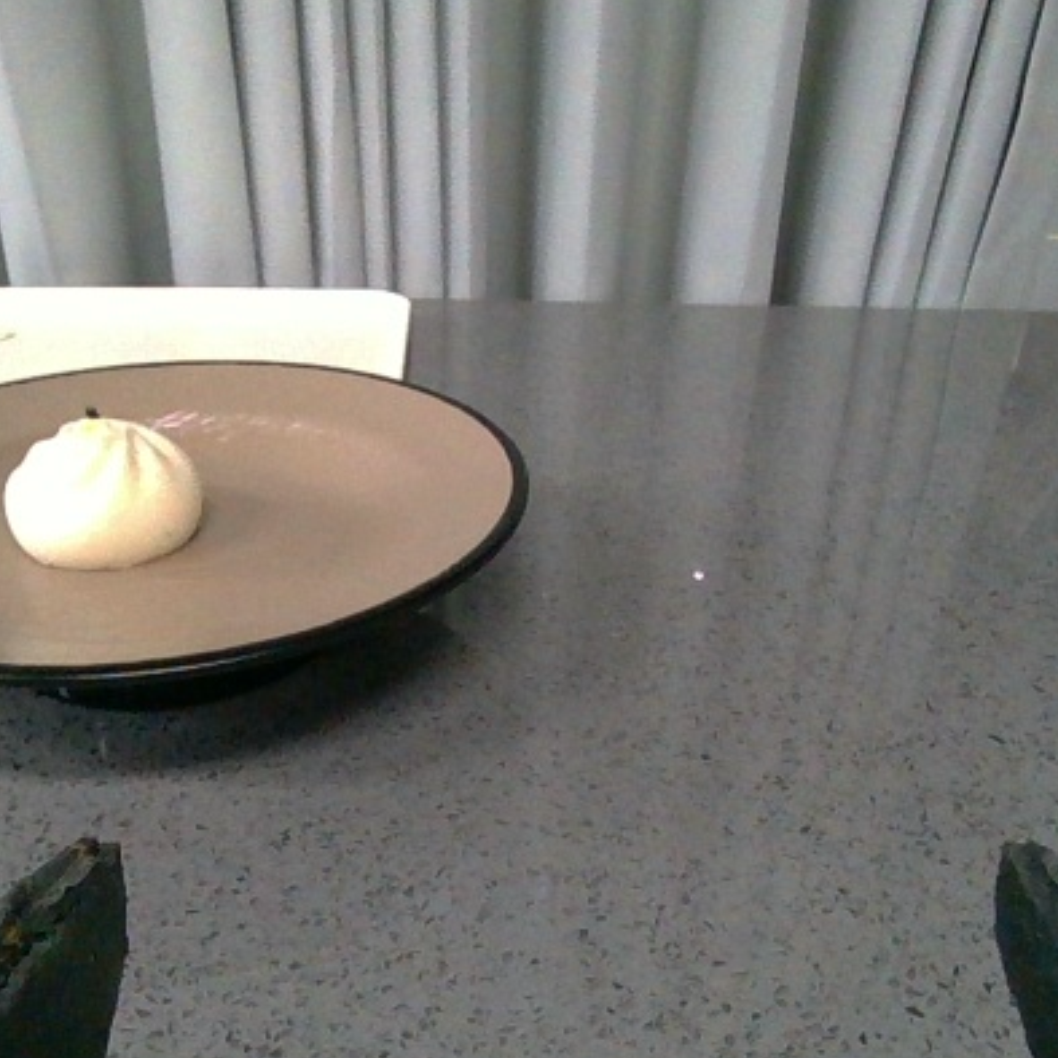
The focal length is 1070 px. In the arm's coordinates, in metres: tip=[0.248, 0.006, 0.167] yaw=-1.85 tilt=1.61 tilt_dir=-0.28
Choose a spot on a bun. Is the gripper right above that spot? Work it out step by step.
Bun: pixel (103, 492)
Where the gripper would land: below the picture
Offset right in the picture ≈ -0.110 m
Offset up in the picture ≈ 0.215 m
Picture right, in the arm's axes = (cos(yaw), sin(yaw)) = (cos(-1.85), sin(-1.85)) = (-0.276, -0.961)
Picture up, in the arm's axes = (-sin(yaw), cos(yaw)) = (0.961, -0.276)
Move = offset right × picture right + offset up × picture up = -0.110 × (-0.276, -0.961) + 0.215 × (0.961, -0.276) = (0.237, 0.046) m
New position = tip + move = (0.248, 0.006) + (0.237, 0.046) = (0.485, 0.052) m
Length of the move = √(0.237² + 0.046²) = 0.241 m
Lined up (within 0.02 m)? 0.241 ≥ 0.02, so no
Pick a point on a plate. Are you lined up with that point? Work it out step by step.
Plate: pixel (371, 500)
Where the gripper would land: below the picture
Offset right in the picture ≈ -0.037 m
Offset up in the picture ≈ 0.260 m
Picture right, in the arm's axes = (cos(yaw), sin(yaw)) = (cos(-1.85), sin(-1.85)) = (-0.276, -0.961)
Picture up, in the arm's axes = (-sin(yaw), cos(yaw)) = (0.961, -0.276)
Move = offset right × picture right + offset up × picture up = -0.037 × (-0.276, -0.961) + 0.260 × (0.961, -0.276) = (0.260, -0.036) m
New position = tip + move = (0.248, 0.006) + (0.260, -0.036) = (0.508, -0.030) m
Length of the move = √(0.260² + (-0.036)²) = 0.262 m
Lined up (within 0.02 m)? 0.262 ≥ 0.02, so no
